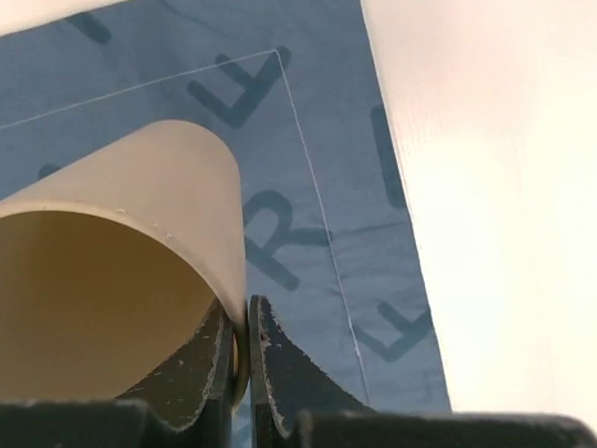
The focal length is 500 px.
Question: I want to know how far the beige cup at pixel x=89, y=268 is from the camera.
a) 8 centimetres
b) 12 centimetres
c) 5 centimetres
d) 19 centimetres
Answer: d

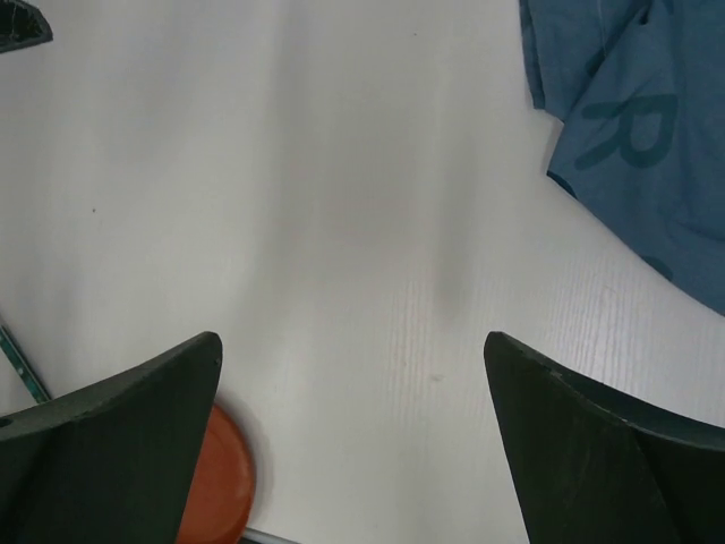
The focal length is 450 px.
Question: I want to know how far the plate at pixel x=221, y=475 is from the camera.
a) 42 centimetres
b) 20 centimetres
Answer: a

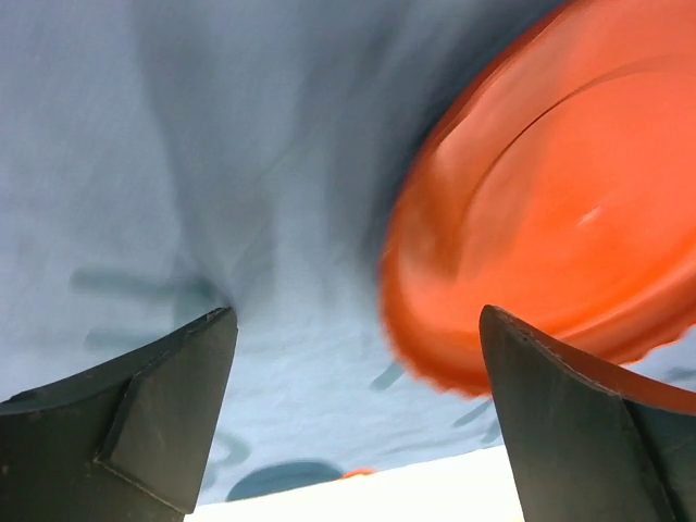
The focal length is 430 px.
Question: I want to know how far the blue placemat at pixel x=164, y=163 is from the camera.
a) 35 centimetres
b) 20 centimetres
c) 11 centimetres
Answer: c

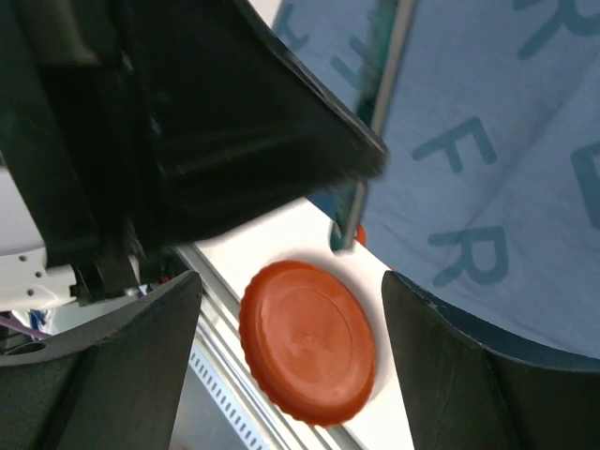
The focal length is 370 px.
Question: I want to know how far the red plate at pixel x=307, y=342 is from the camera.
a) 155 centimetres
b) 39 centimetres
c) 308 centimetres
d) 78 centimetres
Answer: b

